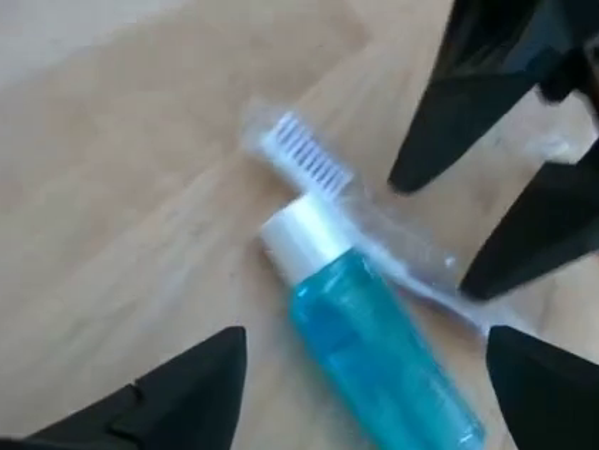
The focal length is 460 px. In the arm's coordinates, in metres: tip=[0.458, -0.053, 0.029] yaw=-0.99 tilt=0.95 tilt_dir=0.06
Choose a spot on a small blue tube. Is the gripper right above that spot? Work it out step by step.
Small blue tube: pixel (383, 363)
Going straight down, the gripper lands at: (296, 364)
Offset right in the picture: about 0.017 m
Offset up in the picture: about -0.001 m
Picture right, in the arm's axes = (cos(yaw), sin(yaw)) = (cos(-0.99), sin(-0.99)) = (0.549, -0.836)
Picture up, in the arm's axes = (-sin(yaw), cos(yaw)) = (0.836, 0.549)
Move = offset right * picture right + offset up * picture up = 0.017 * (0.549, -0.836) + (-0.001) * (0.836, 0.549) = (0.008, -0.015) m
Target = tip + move = (0.458, -0.053) + (0.008, -0.015) = (0.466, -0.068) m
Length of the move = sqrt(0.008^2 + (-0.015)^2) = 0.017 m
Lined up (within 0.02 m)? 0.017 < 0.02, so yes
